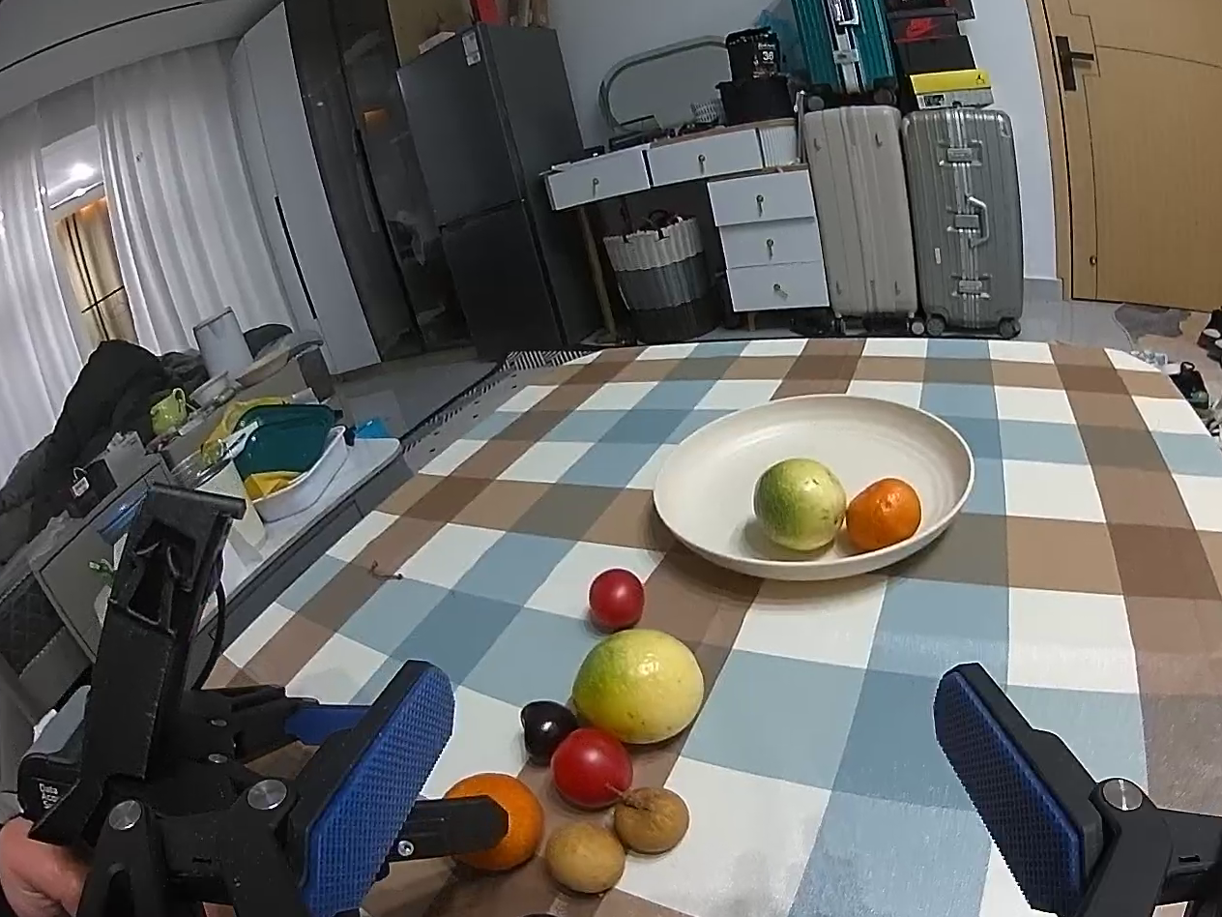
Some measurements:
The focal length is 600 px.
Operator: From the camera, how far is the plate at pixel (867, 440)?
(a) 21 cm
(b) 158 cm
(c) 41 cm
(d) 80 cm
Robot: c
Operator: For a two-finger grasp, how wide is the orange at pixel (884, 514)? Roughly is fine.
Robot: 4 cm
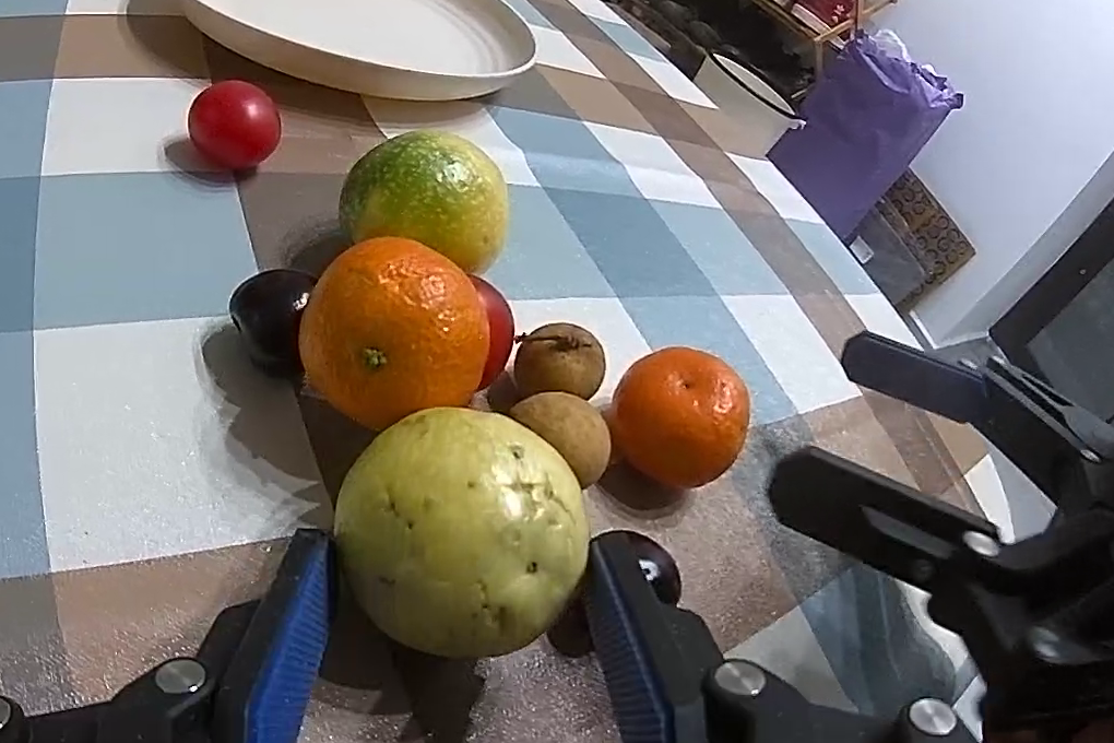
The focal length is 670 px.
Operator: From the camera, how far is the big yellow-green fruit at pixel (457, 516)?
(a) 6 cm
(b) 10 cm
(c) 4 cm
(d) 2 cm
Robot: b
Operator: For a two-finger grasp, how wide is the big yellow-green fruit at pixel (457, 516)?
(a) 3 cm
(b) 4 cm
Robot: b
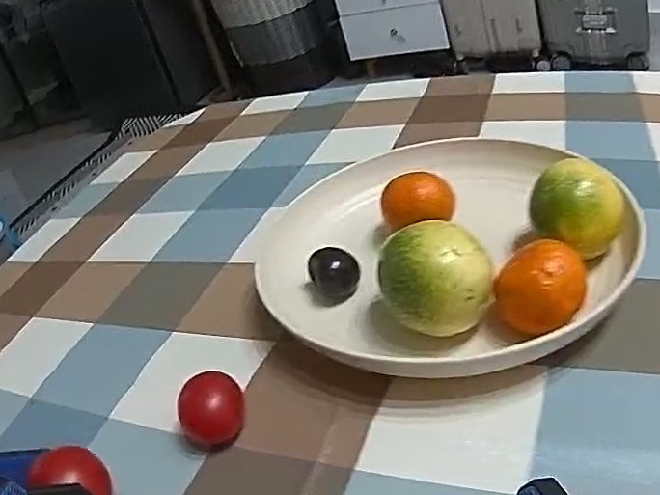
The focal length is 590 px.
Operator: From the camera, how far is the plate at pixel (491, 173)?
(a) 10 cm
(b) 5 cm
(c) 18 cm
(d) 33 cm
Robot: d
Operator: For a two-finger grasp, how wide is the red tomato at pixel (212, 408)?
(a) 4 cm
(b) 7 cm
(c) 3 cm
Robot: c
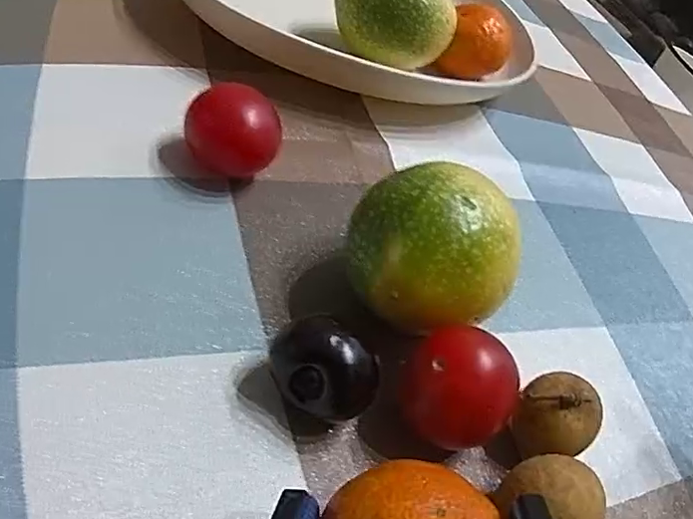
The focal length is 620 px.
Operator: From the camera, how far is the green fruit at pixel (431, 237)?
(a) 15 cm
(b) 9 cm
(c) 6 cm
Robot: a
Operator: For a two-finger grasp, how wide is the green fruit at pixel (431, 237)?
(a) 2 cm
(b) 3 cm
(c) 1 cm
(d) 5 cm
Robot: d
